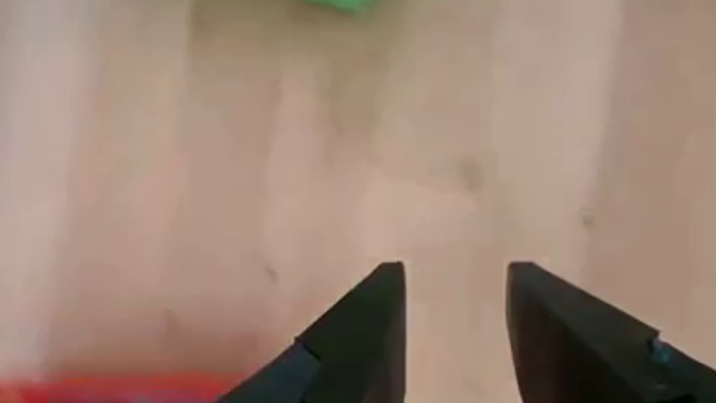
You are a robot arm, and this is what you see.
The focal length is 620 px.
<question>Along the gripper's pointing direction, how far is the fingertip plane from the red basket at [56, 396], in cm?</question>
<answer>9 cm or so.</answer>
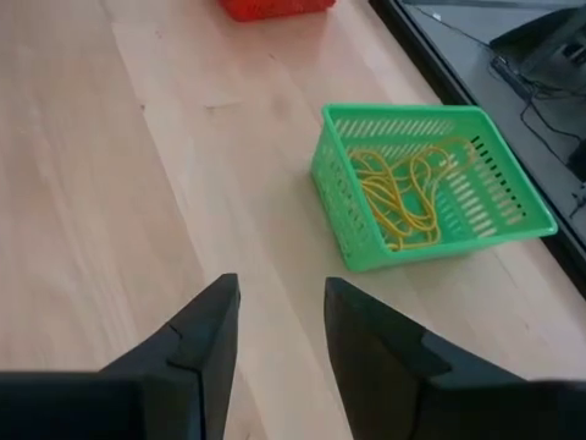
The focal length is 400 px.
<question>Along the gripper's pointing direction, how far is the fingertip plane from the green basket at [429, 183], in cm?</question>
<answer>23 cm or so.</answer>
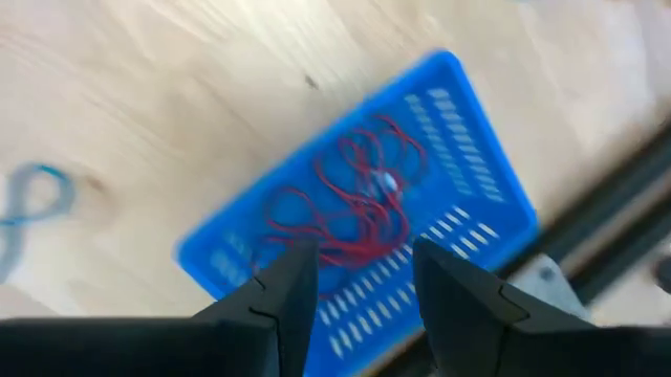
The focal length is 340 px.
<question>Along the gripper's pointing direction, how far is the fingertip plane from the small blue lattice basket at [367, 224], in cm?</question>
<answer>10 cm or so.</answer>
